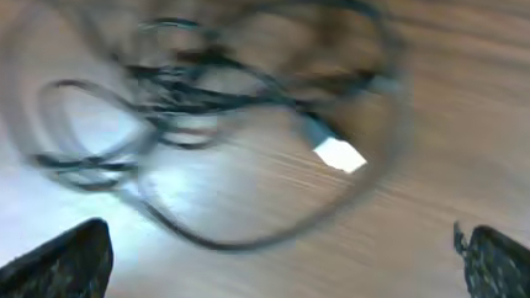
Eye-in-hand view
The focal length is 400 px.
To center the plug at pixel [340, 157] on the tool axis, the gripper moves 2.4cm right and 4.0cm down.
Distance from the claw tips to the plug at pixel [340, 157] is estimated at 10.8cm.
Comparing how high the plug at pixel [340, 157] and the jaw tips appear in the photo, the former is higher.
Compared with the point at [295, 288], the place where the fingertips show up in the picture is higher.
